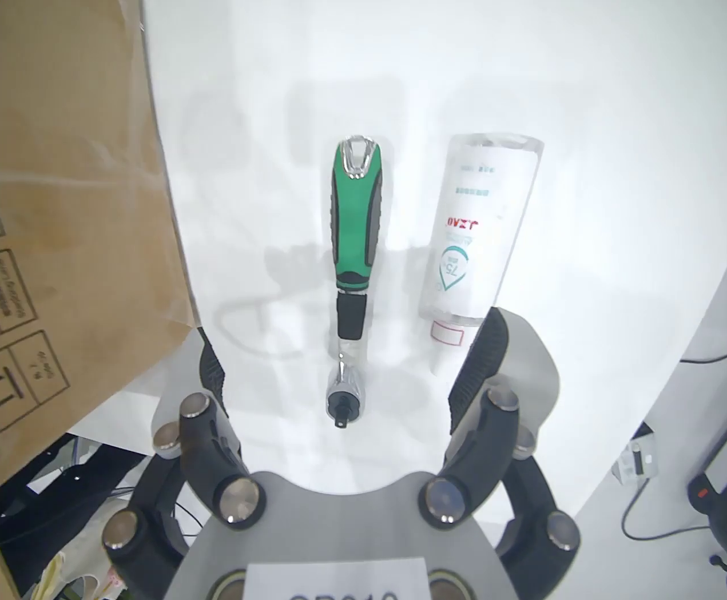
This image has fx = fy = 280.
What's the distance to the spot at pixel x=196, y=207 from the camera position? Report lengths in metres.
around 0.191 m
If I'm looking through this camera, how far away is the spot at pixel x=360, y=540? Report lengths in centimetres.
around 5.1 cm
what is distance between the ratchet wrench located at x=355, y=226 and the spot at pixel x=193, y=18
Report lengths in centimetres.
around 15.8 cm
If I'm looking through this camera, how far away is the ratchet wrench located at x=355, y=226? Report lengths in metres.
around 0.163 m
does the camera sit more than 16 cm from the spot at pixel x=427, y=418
yes
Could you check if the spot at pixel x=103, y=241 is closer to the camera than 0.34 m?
yes
